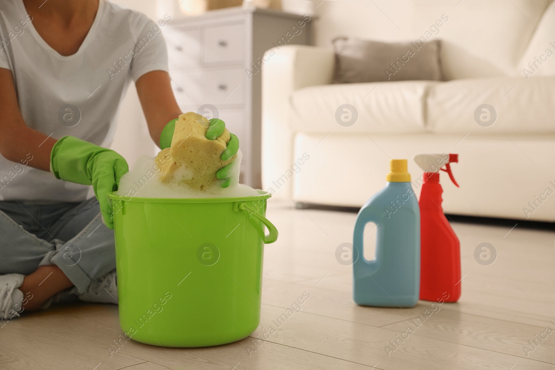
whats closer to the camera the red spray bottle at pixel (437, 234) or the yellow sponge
yellow sponge
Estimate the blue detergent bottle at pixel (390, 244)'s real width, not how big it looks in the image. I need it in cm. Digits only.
13
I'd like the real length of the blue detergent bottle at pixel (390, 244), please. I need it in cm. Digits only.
29
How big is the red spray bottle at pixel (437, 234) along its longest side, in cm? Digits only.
30
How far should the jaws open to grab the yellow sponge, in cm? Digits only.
11
